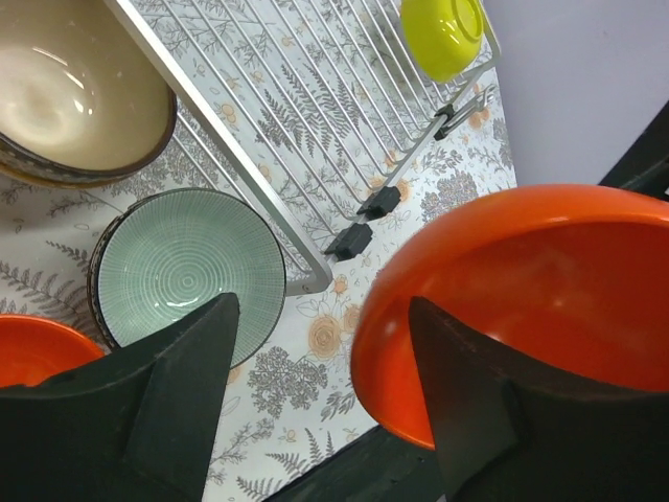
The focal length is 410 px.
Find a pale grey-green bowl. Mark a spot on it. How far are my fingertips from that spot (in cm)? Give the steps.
Where the fingertips would meet: at (322, 304), depth ≈ 14.9 cm
Pale grey-green bowl: at (186, 246), depth ≈ 26.1 cm
Forward = object depth − fingertip depth = 26.1 − 14.9 = 11.2 cm
Right of the fingertips ≈ -8.8 cm
Down from the fingertips ≈ -2.3 cm
Distance = √(forward² + right² + down²) = √(11.2² + (-8.8)² + (-2.3)²) = 14.4 cm
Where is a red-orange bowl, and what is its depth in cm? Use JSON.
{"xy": [40, 347], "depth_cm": 20.3}
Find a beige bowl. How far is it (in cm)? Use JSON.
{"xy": [89, 109], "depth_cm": 24.0}
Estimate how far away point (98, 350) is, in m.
0.209
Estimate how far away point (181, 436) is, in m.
0.093
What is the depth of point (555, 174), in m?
0.709
